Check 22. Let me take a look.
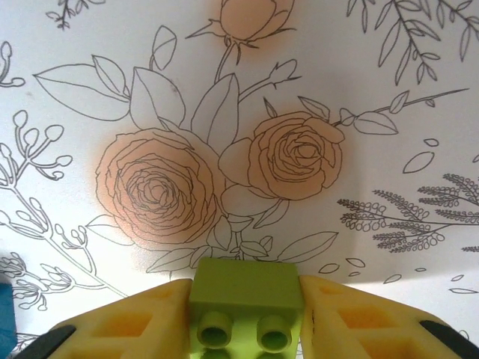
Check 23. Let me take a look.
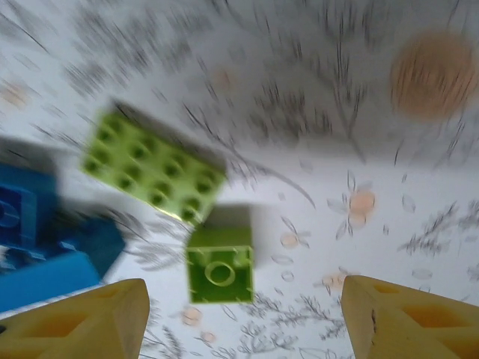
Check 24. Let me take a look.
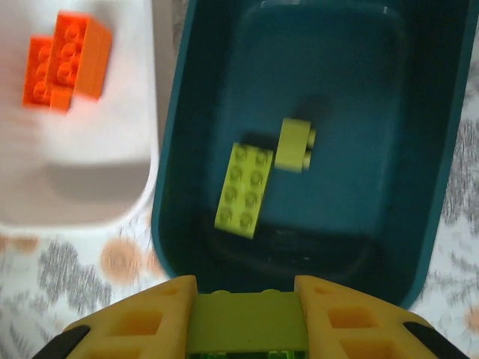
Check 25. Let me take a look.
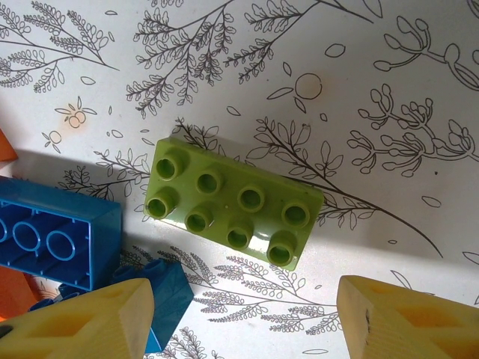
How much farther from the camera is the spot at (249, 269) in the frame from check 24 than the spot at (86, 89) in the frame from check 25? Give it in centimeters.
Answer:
11.2 cm.
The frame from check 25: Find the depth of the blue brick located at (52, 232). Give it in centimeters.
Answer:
Around 11.3 cm.
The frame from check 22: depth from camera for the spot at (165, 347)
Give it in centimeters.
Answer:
Around 6.2 cm.
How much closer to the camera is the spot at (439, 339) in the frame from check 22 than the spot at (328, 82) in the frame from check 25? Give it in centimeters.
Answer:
4.2 cm.
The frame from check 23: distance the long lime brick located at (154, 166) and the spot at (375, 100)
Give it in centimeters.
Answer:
Around 10.7 cm.
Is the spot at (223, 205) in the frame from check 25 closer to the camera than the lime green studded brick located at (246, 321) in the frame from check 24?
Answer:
Nope.
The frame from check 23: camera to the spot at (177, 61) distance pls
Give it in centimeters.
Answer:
Around 13.0 cm.
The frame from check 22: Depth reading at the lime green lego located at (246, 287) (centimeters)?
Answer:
Around 8.5 cm.
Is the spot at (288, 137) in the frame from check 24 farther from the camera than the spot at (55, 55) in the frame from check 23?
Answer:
Yep.
